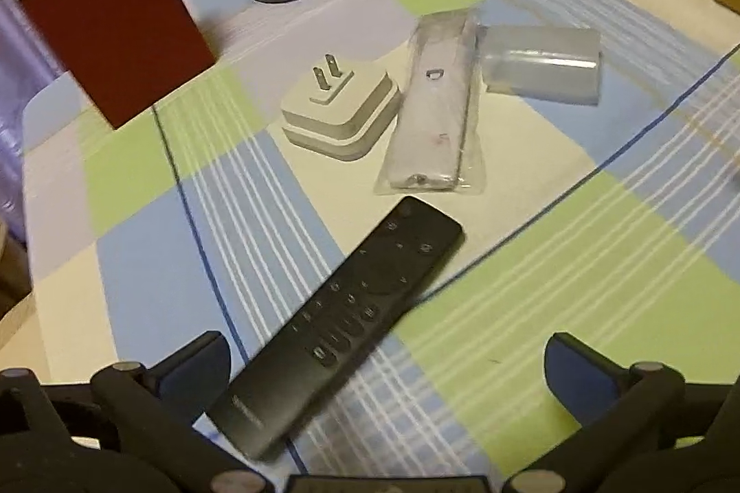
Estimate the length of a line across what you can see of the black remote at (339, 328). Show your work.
Real size ~ 3.9 cm
Edges: (308, 299), (368, 355)
Apparent size = sqrt((368 - 308)**2 + (355 - 299)**2) = 82 px
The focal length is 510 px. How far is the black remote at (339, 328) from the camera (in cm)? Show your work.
Depth = focal length * real size / apparent size = 510 * 3.9 / 82 = 24.3 cm
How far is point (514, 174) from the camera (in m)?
0.276
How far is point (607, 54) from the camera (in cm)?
31.4
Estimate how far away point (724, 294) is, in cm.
20.8
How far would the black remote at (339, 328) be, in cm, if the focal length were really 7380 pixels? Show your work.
Depth = focal length * real size / apparent size = 7380 * 3.9 / 82 = 351.0 cm
